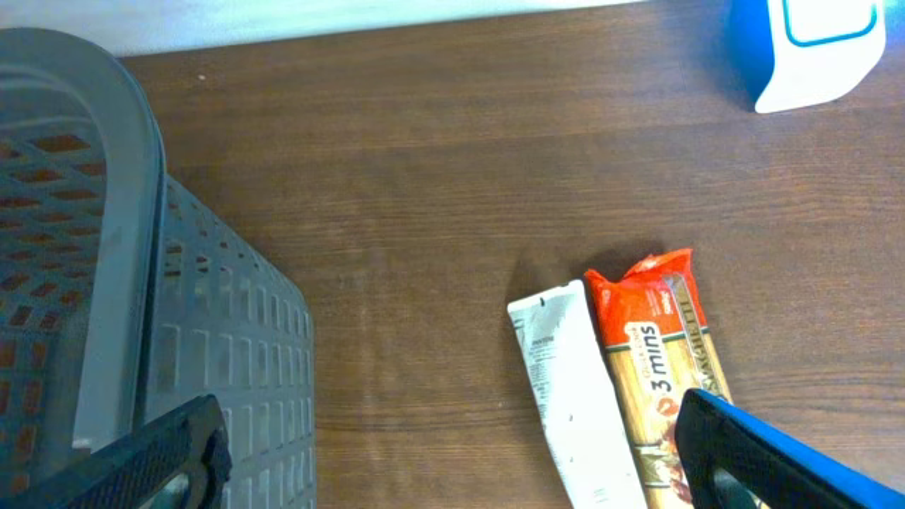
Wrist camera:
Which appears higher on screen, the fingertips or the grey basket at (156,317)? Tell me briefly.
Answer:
The grey basket at (156,317) is higher in the picture.
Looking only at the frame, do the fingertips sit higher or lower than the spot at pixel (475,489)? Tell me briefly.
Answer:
The fingertips are higher in the frame.
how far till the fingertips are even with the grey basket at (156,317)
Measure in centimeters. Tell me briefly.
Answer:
Around 5.4 centimeters forward.
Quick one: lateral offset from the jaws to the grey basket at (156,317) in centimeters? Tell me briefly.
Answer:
About 9.7 centimeters to the left.
